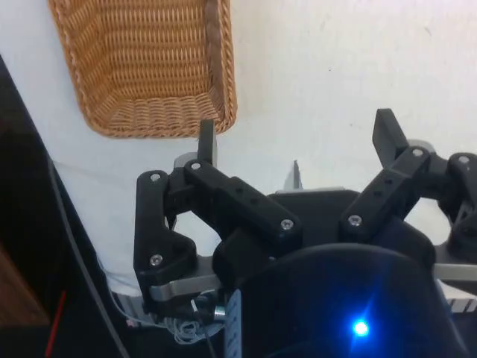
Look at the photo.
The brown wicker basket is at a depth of 58.0 cm.
